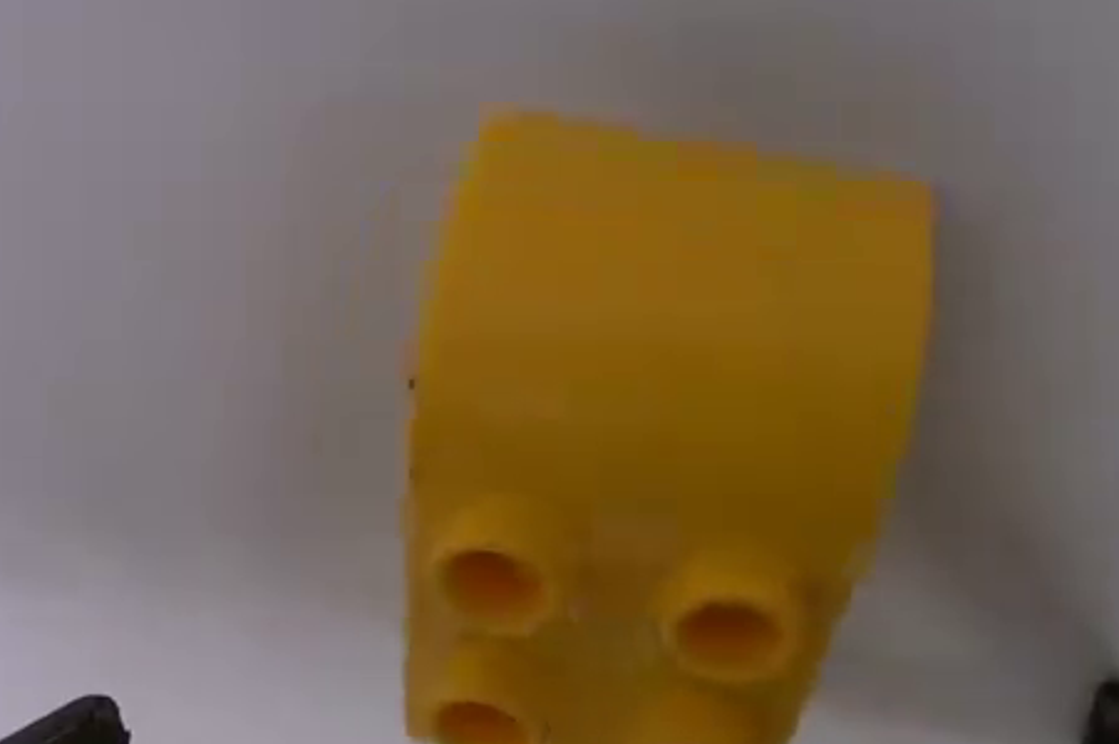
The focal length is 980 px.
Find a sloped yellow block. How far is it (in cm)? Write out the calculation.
Position in the image: (661, 383)
Edges: (410, 417), (882, 512)
Apparent size = √((882 − 410)² + (512 − 417)²) = 481 px
Real size ≈ 3.0 cm
Distance = focal length × real size / apparent size = 980 × 3.0 / 481 = 6.1 cm
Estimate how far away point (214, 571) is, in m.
0.104
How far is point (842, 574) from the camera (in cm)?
6.2
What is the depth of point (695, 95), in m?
0.067
